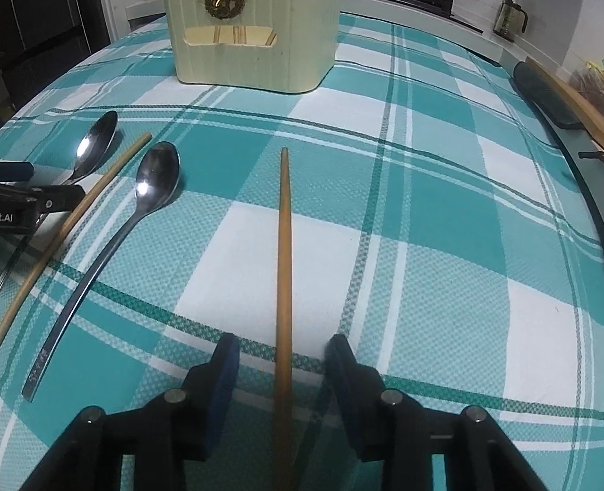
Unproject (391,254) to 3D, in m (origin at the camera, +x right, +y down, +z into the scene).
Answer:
(0.049, 0.005, 0.155)

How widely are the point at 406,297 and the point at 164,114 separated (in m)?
0.246

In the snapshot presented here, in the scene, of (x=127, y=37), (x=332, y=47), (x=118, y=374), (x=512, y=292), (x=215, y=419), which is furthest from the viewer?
(x=127, y=37)

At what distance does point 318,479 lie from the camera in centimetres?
9.1

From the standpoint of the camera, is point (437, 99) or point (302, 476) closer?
point (302, 476)

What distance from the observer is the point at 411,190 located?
7.28 inches

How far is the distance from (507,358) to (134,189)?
0.800 feet

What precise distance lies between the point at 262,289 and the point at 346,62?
31.7cm

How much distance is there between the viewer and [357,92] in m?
0.262

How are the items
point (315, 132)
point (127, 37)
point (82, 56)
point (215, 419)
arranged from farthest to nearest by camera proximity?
point (82, 56) > point (127, 37) > point (315, 132) > point (215, 419)

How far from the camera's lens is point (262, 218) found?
0.534 feet

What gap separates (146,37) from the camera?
0.418 metres

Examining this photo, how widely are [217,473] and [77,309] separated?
0.368 ft

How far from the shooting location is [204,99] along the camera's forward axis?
9.41 inches

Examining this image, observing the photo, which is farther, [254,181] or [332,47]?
[332,47]

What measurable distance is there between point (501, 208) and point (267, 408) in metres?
0.212

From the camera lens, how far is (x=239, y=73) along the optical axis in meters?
0.241

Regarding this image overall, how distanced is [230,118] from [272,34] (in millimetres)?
86

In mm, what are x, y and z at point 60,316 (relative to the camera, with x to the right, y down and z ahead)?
(-132, 37, 115)

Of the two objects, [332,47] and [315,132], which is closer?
[315,132]

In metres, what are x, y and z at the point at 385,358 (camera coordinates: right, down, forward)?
(0.039, 0.051, 0.123)

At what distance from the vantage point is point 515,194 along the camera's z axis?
0.199m

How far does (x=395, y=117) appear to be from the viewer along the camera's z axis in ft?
0.787
